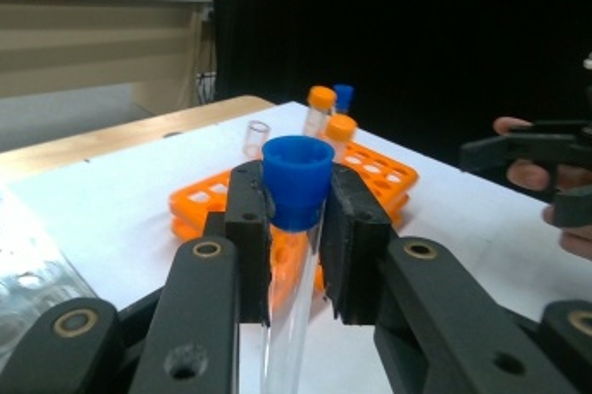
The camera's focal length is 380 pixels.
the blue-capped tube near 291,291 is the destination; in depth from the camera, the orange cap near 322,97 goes closer
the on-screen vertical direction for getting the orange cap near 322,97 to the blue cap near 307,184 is down
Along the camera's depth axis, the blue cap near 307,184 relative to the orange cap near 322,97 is closer.
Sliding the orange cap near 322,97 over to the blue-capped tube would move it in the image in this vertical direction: down.
